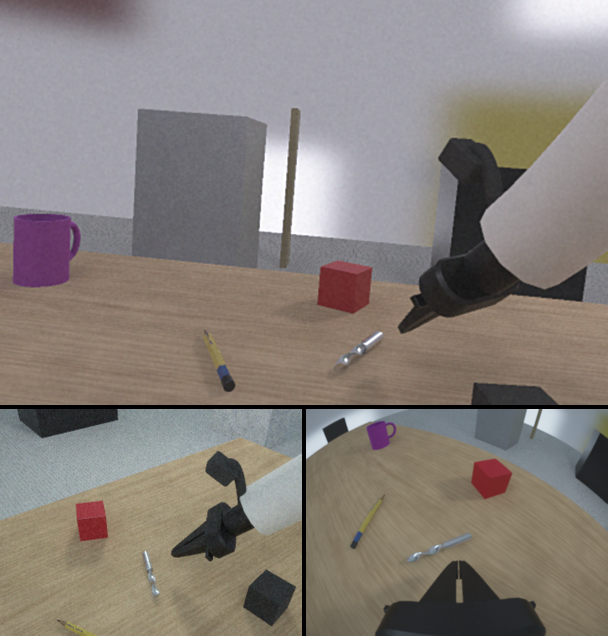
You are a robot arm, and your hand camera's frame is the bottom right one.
Operator: How far forward along the gripper's pointing direction does the cube sit relative to the gripper's fingertips, in mm? Roughly is fine. Return JSON.
Robot: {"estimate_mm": 90}
Operator: How far across, left or right, is the pencil from the jaws, in mm? Roughly is fine. Return JSON. Positive means right.
Robot: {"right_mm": -165}
Operator: What is the forward (approach-axis) distance from the jaw tips to the pencil, in mm? Roughly is fine. Return JSON.
Robot: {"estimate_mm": 67}
Operator: how far left or right do the fingers have to go to be in line with the cube
Answer in mm. Roughly is fine. Return JSON. Count right as positive.
Robot: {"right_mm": 56}
